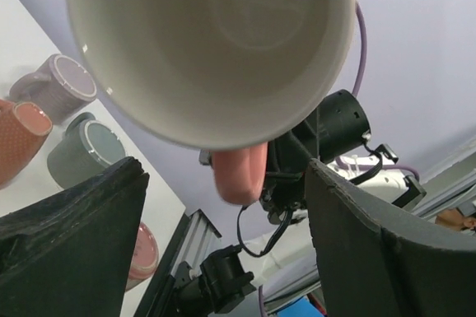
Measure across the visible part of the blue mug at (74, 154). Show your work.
Actual size ~ 11.2 cm
Opposite edges: (49, 171), (111, 130)
Apparent size = sqrt((111 - 49)**2 + (171 - 130)**2) = 74 px
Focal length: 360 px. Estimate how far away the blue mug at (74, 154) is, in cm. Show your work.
Distance = focal length * actual size / apparent size = 360 * 11.2 / 74 = 54.5 cm
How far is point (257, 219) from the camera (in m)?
0.897
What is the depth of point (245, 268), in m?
0.556
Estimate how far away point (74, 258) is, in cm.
8.6
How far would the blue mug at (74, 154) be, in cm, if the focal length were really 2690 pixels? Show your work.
Distance = focal length * actual size / apparent size = 2690 * 11.2 / 74 = 407.1 cm
